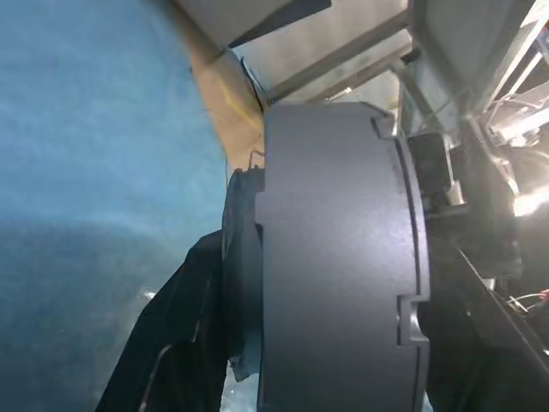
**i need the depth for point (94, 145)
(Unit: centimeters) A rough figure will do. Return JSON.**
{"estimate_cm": 20}

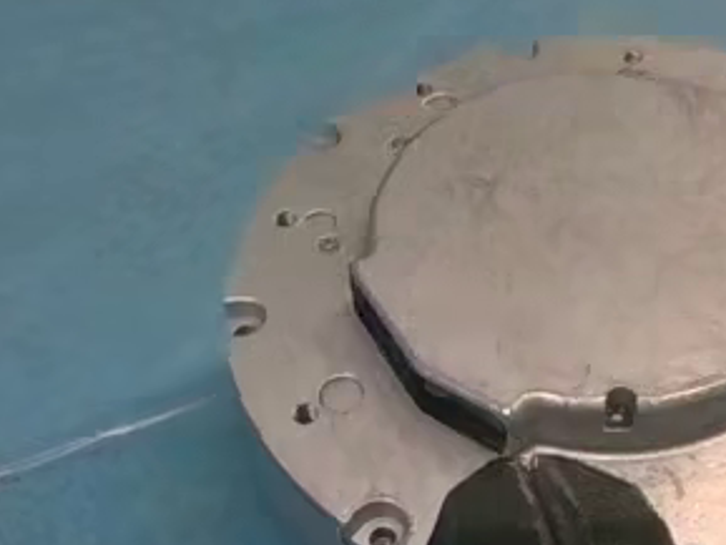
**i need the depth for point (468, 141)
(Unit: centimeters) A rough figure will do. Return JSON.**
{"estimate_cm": 14}

